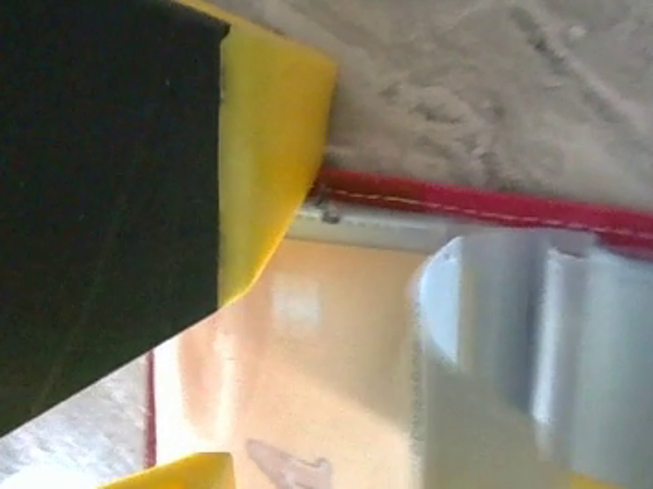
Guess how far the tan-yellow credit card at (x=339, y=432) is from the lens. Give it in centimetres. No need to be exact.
Close to 13 cm.
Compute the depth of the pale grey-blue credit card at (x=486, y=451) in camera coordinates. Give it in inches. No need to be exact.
It's 4 in away.
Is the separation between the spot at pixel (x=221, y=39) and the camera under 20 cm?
Yes.
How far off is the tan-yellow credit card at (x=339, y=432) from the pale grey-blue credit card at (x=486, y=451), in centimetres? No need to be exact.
Best guess: 4 cm.
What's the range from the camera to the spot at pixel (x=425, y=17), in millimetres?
Roughly 102 mm.
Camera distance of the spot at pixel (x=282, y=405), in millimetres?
About 135 mm from the camera.
